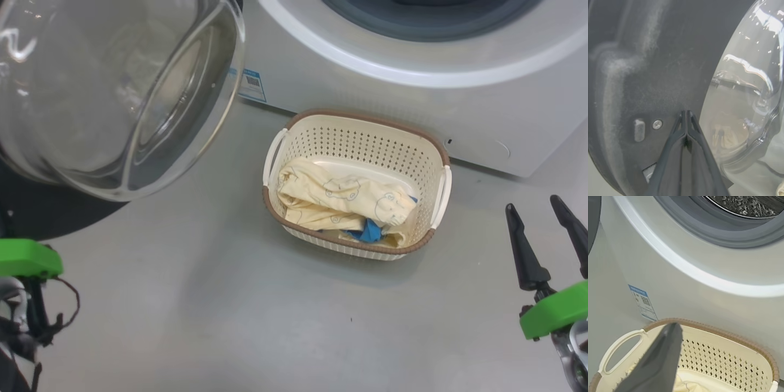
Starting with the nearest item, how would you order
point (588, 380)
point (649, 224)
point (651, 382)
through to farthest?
1. point (651, 382)
2. point (649, 224)
3. point (588, 380)

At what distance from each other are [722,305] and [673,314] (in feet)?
0.570

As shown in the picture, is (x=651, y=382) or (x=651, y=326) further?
(x=651, y=326)

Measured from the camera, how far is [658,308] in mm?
663

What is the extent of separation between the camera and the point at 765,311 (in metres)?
0.424

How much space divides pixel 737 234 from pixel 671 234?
0.142 meters

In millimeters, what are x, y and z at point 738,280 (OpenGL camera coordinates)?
(87, 22, -449)

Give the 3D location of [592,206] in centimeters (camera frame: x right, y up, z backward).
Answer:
(-14.9, 14.2, -47.0)

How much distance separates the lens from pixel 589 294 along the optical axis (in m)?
0.928

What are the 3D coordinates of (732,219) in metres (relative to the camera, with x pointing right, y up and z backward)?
(0.072, 0.117, -0.424)

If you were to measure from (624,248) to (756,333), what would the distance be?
32.0cm

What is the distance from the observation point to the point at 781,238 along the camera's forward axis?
34.7 cm

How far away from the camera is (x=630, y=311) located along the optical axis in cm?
81.0

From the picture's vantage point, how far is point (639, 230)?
1.701 feet

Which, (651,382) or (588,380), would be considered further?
(588,380)

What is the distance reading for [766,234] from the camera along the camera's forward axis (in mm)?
357

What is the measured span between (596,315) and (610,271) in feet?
0.748

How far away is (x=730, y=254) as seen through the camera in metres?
0.432

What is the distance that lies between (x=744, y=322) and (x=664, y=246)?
203 millimetres

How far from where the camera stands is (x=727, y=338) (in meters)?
0.492

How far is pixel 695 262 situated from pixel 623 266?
0.216m

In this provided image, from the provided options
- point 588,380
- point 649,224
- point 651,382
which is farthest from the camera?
point 588,380
